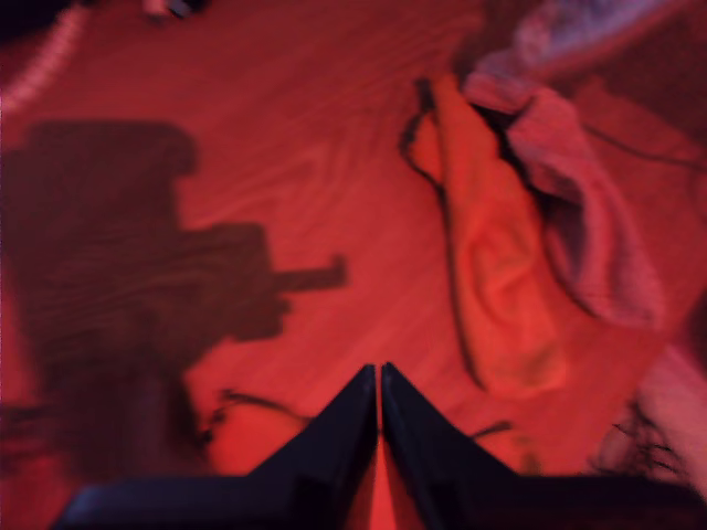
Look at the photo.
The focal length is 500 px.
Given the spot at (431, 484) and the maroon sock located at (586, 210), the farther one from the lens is the maroon sock located at (586, 210).
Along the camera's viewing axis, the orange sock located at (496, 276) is 33.4 cm out.
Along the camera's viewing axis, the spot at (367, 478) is 10.7 cm out.
